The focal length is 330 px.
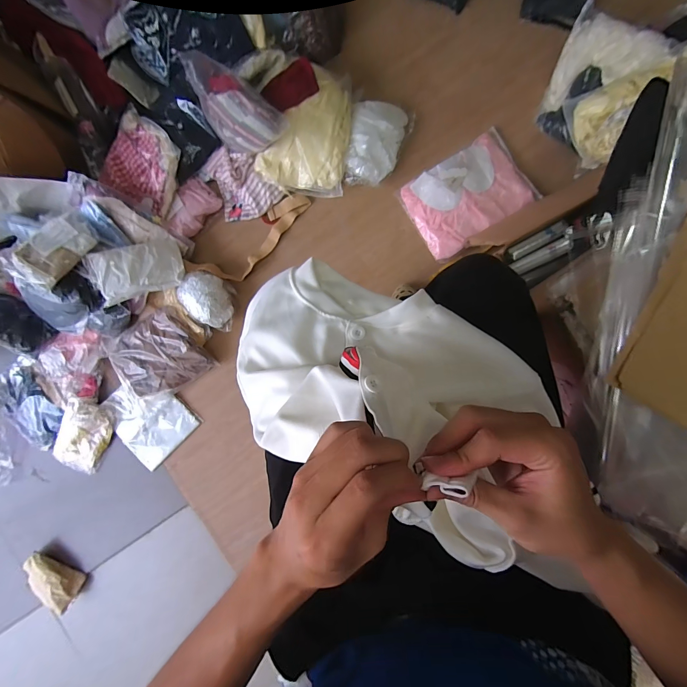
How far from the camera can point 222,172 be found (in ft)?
3.09

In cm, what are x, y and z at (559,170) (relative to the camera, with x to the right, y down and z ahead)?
(59.0, -47.3, 90.5)

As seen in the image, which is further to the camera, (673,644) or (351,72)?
(351,72)

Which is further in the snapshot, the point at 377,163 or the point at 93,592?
the point at 93,592

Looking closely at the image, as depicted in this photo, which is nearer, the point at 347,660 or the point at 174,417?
the point at 347,660

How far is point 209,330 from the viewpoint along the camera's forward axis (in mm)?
968

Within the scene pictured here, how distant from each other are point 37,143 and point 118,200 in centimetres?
20.8

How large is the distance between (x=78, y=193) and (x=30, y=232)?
7.02 inches

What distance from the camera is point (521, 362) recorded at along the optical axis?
0.36 m

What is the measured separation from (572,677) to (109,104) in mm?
1387

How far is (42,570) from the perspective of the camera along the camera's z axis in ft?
3.35

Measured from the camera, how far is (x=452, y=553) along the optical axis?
315mm

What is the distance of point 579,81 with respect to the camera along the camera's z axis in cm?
81.1

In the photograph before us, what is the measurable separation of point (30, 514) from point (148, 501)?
0.39 metres

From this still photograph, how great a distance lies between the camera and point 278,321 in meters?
0.41

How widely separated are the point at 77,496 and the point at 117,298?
0.72m

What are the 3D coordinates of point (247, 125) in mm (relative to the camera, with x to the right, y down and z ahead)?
(-235, -536, 816)

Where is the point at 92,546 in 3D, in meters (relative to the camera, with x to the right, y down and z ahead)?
(-0.822, 0.665, 1.087)

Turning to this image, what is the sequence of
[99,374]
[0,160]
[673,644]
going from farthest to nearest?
[99,374] > [0,160] > [673,644]

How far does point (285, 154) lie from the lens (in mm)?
901

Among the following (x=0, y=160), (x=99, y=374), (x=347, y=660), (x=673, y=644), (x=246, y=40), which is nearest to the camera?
(x=673, y=644)

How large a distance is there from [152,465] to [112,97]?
104.3 cm

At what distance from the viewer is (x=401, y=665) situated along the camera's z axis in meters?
0.29
